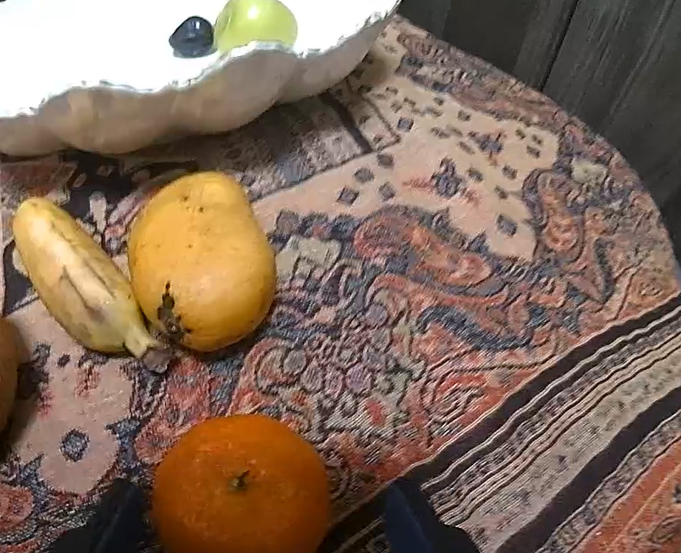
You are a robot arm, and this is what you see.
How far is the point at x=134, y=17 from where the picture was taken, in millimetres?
That's 286 mm.
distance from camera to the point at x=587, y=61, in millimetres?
297 mm from the camera.
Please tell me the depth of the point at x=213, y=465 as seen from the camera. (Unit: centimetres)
The depth is 9.6 cm.
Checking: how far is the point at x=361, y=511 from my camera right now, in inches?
About 5.0 in.
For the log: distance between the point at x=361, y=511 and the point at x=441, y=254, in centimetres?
10.9 cm or so.
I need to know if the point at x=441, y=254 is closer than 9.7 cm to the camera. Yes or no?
no
